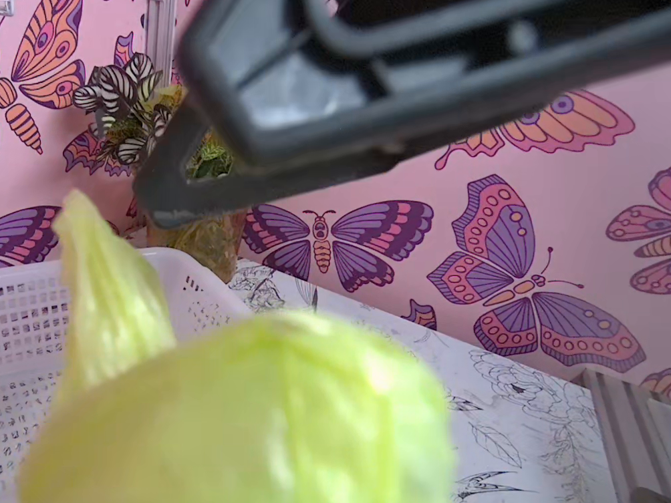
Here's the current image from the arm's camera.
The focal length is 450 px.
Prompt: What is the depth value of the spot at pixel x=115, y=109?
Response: 50.1 cm

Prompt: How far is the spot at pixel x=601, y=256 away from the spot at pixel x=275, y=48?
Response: 71.1 cm

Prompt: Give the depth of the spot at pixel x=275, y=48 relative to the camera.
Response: 4.8 cm

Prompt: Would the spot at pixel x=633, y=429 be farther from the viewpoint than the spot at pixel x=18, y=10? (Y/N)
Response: Y

